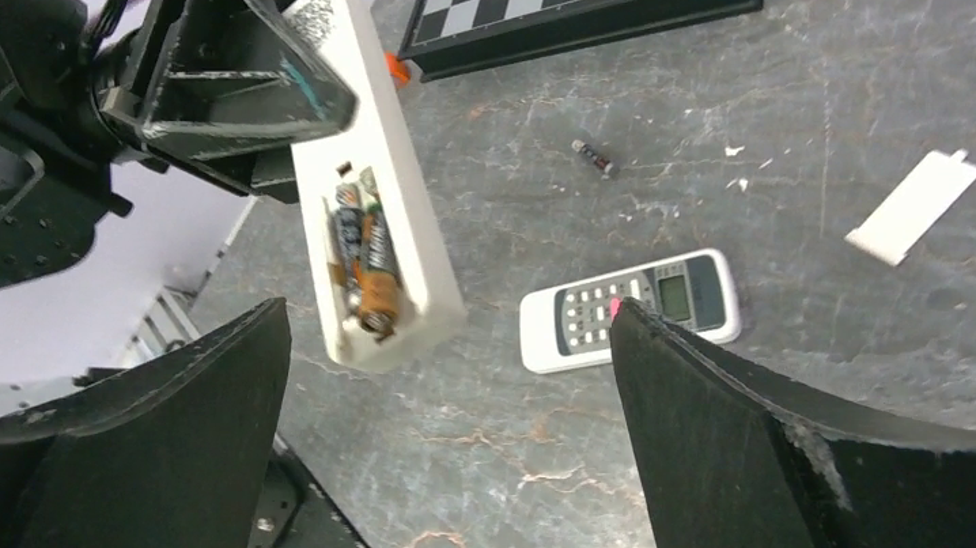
<question>what's the forward distance to the long white remote control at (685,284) from the fingertips along the gripper's axis
Measure in m. Round it.</question>
<answer>Close to 0.11 m.</answer>
<question>Should the TCP slide left or right to align with the long white remote control?</question>
<answer>I'd say right.</answer>
